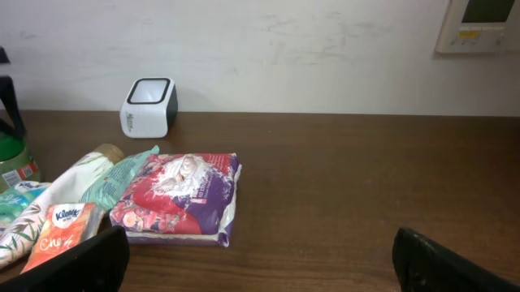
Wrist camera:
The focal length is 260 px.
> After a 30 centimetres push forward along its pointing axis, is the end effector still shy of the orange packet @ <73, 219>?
No.
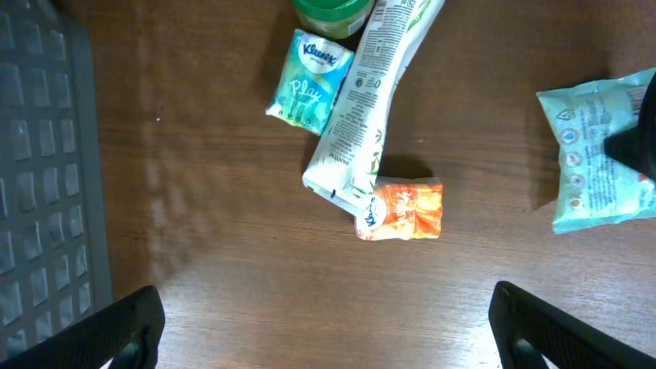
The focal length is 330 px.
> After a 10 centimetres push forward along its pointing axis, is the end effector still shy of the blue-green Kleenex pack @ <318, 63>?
Yes.
